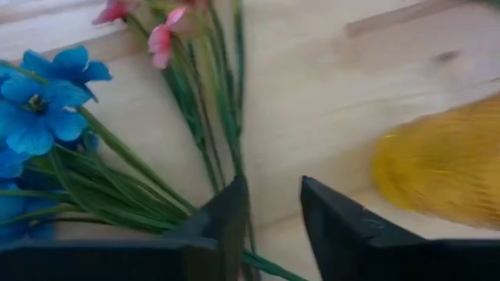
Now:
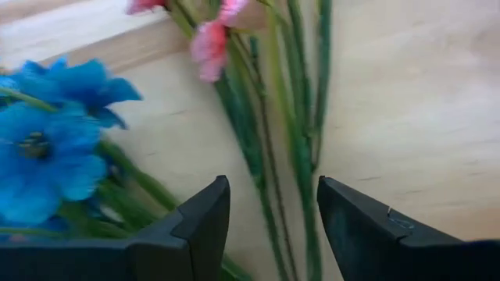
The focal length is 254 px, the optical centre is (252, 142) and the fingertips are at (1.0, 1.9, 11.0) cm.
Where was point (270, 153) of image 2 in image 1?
[207, 124]
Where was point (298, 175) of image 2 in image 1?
[228, 137]
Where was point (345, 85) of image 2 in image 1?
[256, 75]
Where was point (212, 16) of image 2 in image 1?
[160, 23]
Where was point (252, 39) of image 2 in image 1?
[189, 45]
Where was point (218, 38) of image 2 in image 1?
[165, 37]
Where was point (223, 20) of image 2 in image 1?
[168, 26]
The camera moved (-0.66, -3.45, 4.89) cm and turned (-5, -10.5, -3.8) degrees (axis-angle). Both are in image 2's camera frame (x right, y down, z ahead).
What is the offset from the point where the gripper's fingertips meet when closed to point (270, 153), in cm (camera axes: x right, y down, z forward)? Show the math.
Same point in image 1: (207, 124)
Lens distortion: small
Without the rotation = (207, 124) rotated by (5, 10.5, 3.8) degrees = (256, 101)
Shift in y = 101 - 153 = -52 px
Pixels from centre = 101 - 142 = -41 px
Depth = (focal length × move down - pixels from centre × move ahead) / shift = (254 × (-3.45) - (-41) × 4.89) / (-52) = (-876.3 - (-200.49)) / (-52) = -675.81 / (-52) = 13.0 cm
Right of the camera = (x - centre x) × depth / focal length = (270 - 252) × 13.0 / 254 = 0.9 cm
Down from the camera = (y - centre y) × depth / focal length = (153 - 142) × 13.0 / 254 = 0.6 cm
Offset = (right, down, depth) - fingertips = (0.9, 0.6, 13.0) - (1.0, 1.9, 11.0) = (-0.1, -1.3, 2.0) cm
Is that point where the fingertips would close? no
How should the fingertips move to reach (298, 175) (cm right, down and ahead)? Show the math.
Same point in image 1: (228, 137)
Lens distortion: small
Without the rotation = (228, 137) rotated by (5, 10.5, 3.8) degrees = (276, 115)
Shift in y = 115 - 175 = -60 px
Pixels from centre = 115 - 142 = -27 px
Depth = (focal length × move down - pixels from centre × move ahead) / shift = (254 × (-3.45) - (-27) × 4.89) / (-60) = (-876.3 - (-132.03)) / (-60) = -744.27 / (-60) = 12.4 cm
Right of the camera = (x - centre x) × depth / focal length = (298 - 252) × 12.4 / 254 = 2.2 cm
Down from the camera = (y - centre y) × depth / focal length = (175 - 142) × 12.4 / 254 = 1.6 cm
Offset = (right, down, depth) - fingertips = (2.2, 1.6, 12.4) - (1.0, 1.9, 11.0) = (1.2, -0.3, 1.4) cm
Is that point where the fingertips would close? maybe
